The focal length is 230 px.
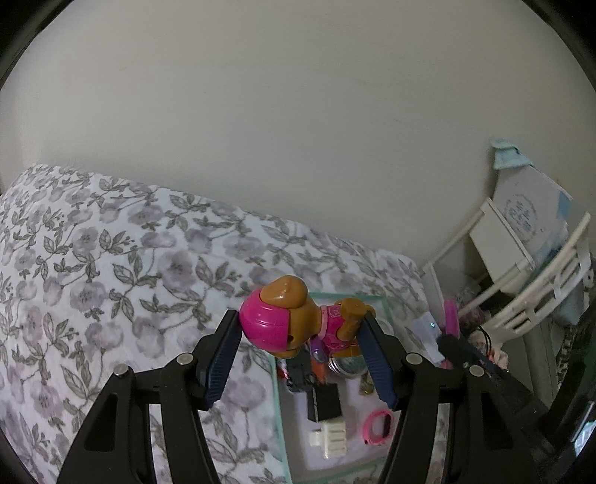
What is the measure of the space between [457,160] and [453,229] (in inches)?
8.51

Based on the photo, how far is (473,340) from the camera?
1.434 feet

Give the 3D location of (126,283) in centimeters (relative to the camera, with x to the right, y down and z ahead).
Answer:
(-26.7, 4.3, 28.5)

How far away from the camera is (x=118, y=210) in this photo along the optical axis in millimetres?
351

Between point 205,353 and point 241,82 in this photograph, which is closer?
point 205,353

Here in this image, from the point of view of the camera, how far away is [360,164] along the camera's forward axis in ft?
1.395

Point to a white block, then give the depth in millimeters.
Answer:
(332, 439), 211 millimeters

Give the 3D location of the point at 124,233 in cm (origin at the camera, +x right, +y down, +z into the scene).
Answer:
(-31.6, -4.0, 33.1)

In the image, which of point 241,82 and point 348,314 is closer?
point 348,314

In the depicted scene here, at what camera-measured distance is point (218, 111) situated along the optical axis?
0.346 metres

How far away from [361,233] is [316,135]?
0.267 m

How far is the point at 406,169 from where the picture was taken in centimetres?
42.5

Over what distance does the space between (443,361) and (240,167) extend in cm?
61.9

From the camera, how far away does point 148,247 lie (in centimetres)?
33.7

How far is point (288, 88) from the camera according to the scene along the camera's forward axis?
320 mm

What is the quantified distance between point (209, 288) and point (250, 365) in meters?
0.134

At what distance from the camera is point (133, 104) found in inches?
11.94

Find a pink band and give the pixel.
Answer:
[380,426]

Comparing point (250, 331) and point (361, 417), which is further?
point (361, 417)

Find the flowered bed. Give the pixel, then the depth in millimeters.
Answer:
(112, 261), 292 millimeters
